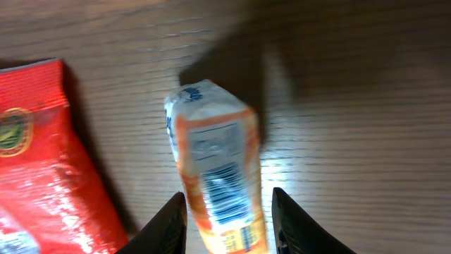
The picture puts the small orange packet at x=215, y=162 at a depth of 8.4 cm.
To aim the arm at the small orange packet at x=215, y=162, jog it 0.3 cm to the left and 2.4 cm up.
